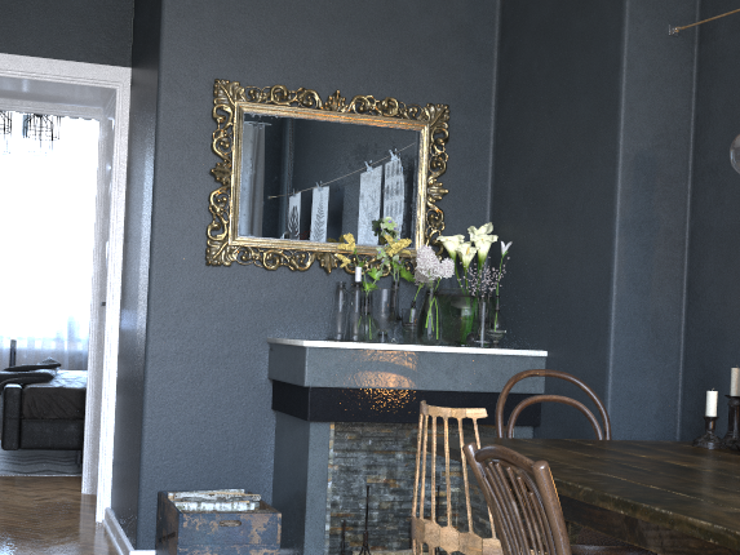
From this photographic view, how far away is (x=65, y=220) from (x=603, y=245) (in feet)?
22.5

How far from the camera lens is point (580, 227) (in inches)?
171

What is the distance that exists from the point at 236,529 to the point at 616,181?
1864 millimetres

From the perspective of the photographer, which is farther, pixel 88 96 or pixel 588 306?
pixel 88 96

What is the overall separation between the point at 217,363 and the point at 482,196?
1.40m

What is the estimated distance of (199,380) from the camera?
15.5ft

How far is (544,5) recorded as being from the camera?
15.6 ft

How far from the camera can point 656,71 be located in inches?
164

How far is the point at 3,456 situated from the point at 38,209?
8.74ft

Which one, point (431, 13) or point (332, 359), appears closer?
point (332, 359)

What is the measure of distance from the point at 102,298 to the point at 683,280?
142 inches

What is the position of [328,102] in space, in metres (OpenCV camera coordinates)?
(-0.18, -0.74, 4.89)

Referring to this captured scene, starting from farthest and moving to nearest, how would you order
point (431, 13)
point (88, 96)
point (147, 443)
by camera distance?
point (88, 96) > point (431, 13) > point (147, 443)

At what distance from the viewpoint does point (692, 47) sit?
166 inches

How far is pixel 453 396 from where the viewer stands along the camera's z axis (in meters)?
4.44

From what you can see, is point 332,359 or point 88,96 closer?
point 332,359

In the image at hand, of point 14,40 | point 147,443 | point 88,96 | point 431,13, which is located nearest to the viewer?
point 147,443

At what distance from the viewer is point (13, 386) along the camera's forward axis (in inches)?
285

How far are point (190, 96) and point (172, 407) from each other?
128cm

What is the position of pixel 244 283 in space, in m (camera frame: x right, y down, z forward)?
(-0.52, 0.03, 4.79)

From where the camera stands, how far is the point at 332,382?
427cm

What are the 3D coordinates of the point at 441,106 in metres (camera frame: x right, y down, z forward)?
(0.31, -0.75, 5.06)

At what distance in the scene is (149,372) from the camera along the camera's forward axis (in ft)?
15.3
